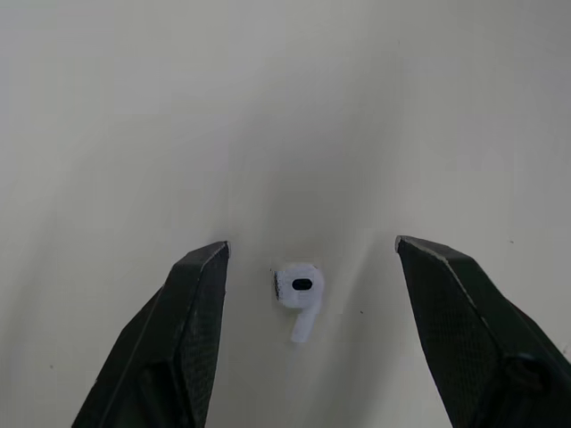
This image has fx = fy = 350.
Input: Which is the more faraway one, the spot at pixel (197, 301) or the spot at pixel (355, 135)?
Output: the spot at pixel (355, 135)
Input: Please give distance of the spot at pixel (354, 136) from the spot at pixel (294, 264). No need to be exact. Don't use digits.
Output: five centimetres
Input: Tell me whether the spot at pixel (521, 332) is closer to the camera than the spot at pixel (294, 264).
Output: yes
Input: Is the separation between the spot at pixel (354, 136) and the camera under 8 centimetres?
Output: no
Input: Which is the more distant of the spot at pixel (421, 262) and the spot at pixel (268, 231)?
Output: the spot at pixel (268, 231)
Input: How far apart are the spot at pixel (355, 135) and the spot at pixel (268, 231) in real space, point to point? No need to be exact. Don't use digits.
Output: four centimetres
